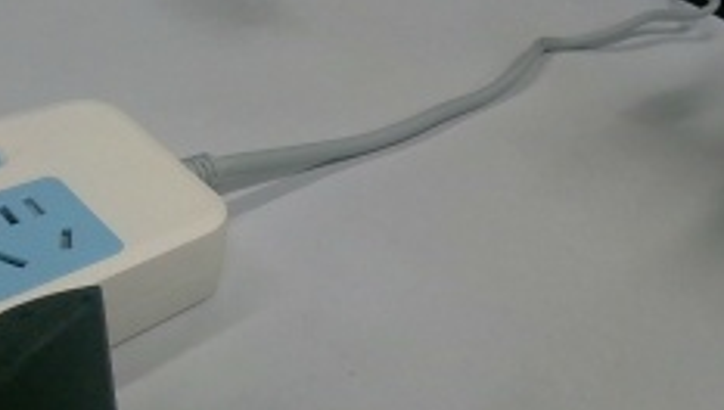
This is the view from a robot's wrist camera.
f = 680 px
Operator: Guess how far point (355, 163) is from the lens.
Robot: 27.1 cm
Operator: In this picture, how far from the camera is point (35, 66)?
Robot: 27.1 cm
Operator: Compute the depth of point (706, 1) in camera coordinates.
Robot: 55.2 cm
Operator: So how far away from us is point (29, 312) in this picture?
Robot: 7.9 cm
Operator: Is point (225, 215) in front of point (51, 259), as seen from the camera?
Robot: No
